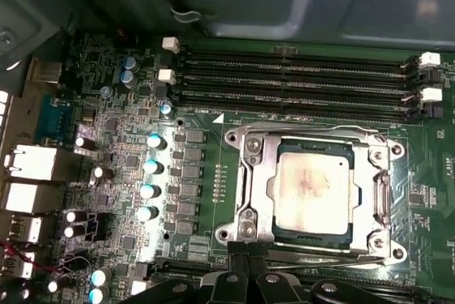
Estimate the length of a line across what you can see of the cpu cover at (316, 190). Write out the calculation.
True span ≈ 6.7 cm
Edge pixels: (311, 249), (322, 128)
Span in pixels = sqrt((322 - 311)^2 + (249 - 128)^2) = 121 px
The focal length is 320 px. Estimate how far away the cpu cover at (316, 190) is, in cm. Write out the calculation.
Depth = focal length * true span / span in pixels = 320 * 6.7 / 121 = 17.7 cm
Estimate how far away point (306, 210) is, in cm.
17.2
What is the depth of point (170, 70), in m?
0.182
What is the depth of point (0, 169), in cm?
16.1
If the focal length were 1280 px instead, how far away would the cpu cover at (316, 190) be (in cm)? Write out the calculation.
Depth = focal length * true span / span in pixels = 1280 * 6.7 / 121 = 70.9 cm
